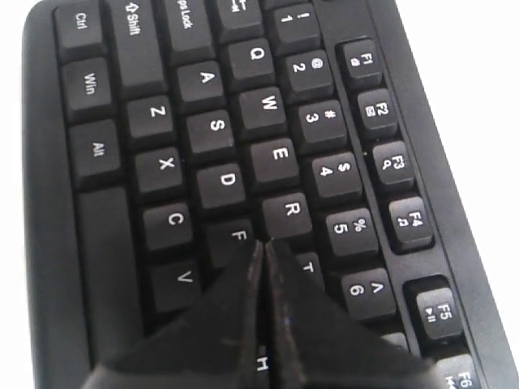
Up/down (gripper camera) from the gripper's centerline to the keyboard seen at (203, 130): Up
the keyboard seen at (203, 130) left-right offset relative to the gripper: Left 2.0 cm
the keyboard seen at (203, 130) depth: 13.5 cm
